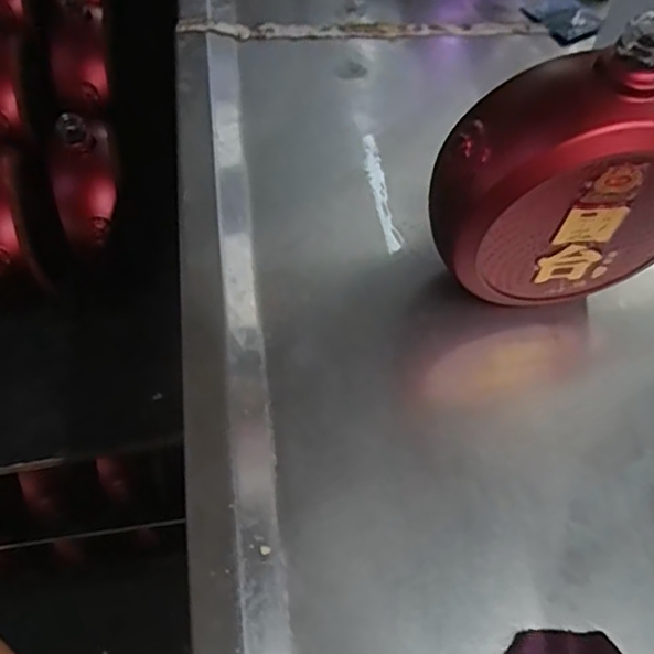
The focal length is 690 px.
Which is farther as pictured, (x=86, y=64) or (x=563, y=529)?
(x=86, y=64)

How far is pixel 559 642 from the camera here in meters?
0.30

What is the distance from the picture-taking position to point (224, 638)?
0.954ft

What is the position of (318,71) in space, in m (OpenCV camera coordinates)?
(-0.007, -0.187, 0.519)

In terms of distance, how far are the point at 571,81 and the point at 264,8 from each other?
12.77 inches

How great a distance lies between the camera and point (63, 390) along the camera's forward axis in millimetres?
593

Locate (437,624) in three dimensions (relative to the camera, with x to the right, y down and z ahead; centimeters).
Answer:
(5.1, 13.6, 30.7)

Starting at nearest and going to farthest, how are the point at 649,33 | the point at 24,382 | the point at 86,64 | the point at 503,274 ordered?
the point at 649,33, the point at 503,274, the point at 24,382, the point at 86,64

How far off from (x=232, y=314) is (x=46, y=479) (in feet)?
1.08

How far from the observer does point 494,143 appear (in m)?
0.33

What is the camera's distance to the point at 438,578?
0.32 meters

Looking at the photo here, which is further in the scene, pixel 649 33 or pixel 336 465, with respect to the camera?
pixel 336 465

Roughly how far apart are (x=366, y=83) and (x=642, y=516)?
35.9 centimetres

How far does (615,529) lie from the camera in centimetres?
34.1

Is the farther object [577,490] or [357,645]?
[577,490]

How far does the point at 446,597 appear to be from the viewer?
0.32 m

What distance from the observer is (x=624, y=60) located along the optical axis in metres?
0.31

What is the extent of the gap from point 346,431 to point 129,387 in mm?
300

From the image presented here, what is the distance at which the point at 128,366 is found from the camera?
0.60 m

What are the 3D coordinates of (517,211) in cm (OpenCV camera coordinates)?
(9.2, -5.5, 33.9)

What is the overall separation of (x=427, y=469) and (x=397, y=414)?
0.04 meters

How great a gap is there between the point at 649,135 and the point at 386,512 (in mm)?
212

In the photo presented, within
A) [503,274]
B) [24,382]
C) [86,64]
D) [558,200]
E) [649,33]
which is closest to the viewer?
[649,33]
